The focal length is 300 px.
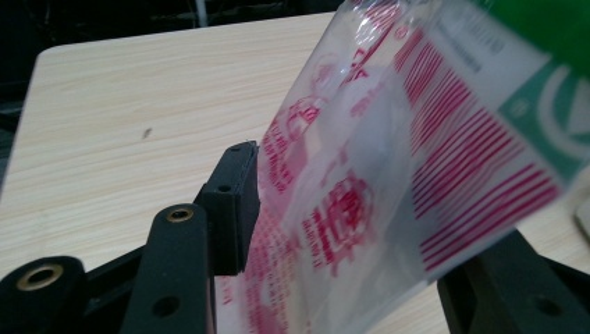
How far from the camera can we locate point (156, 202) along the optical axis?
0.23 m

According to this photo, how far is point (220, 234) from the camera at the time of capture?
78mm

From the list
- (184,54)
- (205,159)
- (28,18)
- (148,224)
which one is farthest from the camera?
(28,18)

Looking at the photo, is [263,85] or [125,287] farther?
[263,85]

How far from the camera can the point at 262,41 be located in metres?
0.43

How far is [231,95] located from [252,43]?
12.5 centimetres

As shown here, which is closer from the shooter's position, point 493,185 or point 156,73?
point 493,185

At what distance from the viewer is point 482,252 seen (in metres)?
0.06

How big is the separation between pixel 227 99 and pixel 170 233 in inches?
11.06

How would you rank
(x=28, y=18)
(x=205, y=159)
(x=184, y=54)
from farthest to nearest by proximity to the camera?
(x=28, y=18) > (x=184, y=54) > (x=205, y=159)

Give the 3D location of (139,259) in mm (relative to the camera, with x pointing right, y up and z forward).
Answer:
(-36, -21, 69)

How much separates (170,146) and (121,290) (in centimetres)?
23.0

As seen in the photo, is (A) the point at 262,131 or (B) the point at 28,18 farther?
(B) the point at 28,18

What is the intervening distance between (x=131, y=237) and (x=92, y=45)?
31.5cm

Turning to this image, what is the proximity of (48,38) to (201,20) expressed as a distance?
664mm

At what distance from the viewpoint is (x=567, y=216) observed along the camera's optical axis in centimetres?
24.5

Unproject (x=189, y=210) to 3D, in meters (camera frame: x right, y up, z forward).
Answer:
(-0.026, -0.011, 0.074)

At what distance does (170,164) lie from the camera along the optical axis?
0.856 feet

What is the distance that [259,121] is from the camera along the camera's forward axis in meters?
0.30

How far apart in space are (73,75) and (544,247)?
48.7cm

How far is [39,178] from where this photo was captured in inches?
9.59

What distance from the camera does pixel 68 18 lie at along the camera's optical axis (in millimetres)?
1442

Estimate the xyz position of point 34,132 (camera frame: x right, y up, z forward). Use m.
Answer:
(-0.242, 0.032, 0.278)
